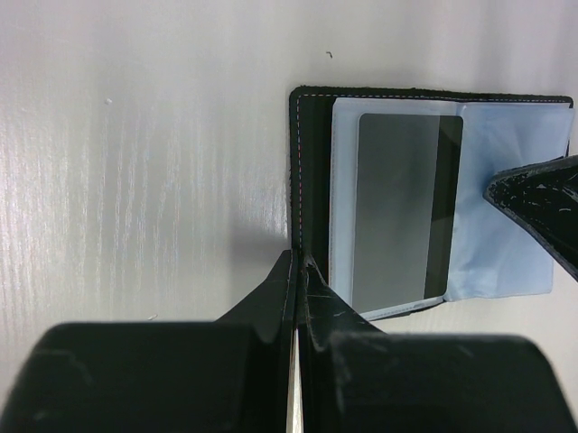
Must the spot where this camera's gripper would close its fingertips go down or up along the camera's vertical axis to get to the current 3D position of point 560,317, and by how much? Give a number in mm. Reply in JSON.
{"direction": "down", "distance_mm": 46}

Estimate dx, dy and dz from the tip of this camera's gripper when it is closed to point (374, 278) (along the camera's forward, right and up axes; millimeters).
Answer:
(11, 36, -9)

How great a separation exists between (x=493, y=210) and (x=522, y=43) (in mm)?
81

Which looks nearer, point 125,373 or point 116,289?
point 125,373

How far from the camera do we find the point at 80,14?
10.9 centimetres

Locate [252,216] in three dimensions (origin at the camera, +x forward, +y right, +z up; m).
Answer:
(0.141, -0.016, 0.000)

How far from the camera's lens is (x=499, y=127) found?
16.5 centimetres

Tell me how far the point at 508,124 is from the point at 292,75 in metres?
0.108

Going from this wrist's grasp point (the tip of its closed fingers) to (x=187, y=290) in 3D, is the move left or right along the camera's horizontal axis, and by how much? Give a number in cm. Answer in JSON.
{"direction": "left", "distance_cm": 4.3}

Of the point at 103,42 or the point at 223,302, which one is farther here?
the point at 223,302

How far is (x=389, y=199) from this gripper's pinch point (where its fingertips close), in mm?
49

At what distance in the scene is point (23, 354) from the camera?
0.124m

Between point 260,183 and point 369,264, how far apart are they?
6.1cm

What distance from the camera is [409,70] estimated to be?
151 millimetres

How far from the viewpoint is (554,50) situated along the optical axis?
0.176m

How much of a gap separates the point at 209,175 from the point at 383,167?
0.071m

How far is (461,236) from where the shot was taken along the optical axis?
174 millimetres

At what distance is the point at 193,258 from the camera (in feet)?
0.450

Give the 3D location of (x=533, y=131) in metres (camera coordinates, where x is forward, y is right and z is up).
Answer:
(0.174, 0.119, 0.043)

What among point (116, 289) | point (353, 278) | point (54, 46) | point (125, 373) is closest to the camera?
point (125, 373)

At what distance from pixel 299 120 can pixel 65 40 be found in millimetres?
80

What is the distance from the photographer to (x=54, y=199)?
0.385 feet

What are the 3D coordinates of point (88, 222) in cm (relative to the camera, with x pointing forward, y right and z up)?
(12.2, -7.1, -0.2)

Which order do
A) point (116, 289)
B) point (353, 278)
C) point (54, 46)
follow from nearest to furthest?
point (54, 46), point (116, 289), point (353, 278)

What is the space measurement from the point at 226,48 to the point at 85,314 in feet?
0.359

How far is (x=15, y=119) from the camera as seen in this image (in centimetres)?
10.9

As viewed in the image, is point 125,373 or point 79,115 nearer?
point 125,373
